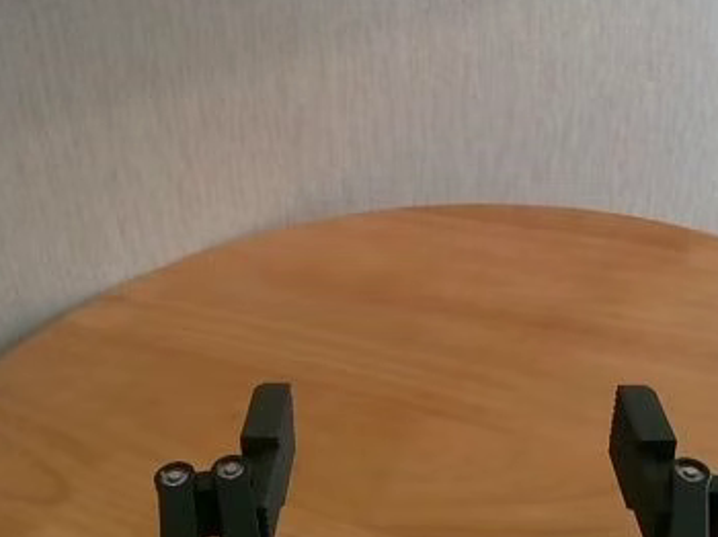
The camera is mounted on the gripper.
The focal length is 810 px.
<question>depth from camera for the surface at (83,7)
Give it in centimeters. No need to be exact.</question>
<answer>It's 45 cm away.</answer>
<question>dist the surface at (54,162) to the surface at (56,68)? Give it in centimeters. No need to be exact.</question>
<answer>~6 cm</answer>
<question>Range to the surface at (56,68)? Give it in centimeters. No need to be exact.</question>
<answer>Roughly 46 cm.</answer>
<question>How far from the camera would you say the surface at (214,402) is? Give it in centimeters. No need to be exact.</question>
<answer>About 43 cm from the camera.</answer>
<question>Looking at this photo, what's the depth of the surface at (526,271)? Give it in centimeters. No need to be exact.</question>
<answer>It's 51 cm away.</answer>
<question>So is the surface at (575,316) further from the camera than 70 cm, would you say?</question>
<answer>no</answer>
